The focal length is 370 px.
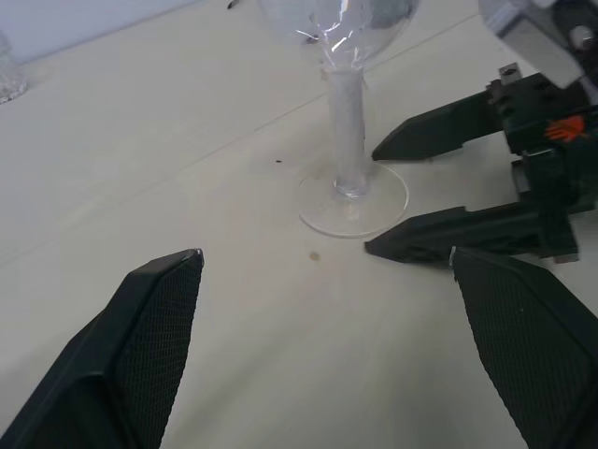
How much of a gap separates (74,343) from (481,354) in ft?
0.282

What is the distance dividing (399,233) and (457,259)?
7.5cm

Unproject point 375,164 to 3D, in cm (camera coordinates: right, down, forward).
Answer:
(4.8, -4.0, 23.2)

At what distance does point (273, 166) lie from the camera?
0.245 m

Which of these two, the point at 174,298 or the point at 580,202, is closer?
the point at 174,298

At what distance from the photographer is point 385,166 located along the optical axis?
22.9 cm

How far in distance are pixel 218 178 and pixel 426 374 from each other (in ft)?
0.573

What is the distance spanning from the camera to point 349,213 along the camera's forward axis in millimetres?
206

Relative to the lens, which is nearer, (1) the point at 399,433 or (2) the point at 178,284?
(2) the point at 178,284

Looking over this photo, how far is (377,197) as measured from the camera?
0.693 ft

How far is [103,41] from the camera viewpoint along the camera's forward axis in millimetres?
469

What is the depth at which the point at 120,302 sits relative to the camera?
0.068 metres

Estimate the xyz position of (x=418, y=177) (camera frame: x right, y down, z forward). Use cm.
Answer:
(7.0, -2.9, 21.7)

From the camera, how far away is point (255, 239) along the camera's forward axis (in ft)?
0.669

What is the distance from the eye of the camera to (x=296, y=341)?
0.157 meters

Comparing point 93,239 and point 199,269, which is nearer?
point 199,269

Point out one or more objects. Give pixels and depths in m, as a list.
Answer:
- stem (347, 123): 0.183 m

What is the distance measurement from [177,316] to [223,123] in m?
0.234
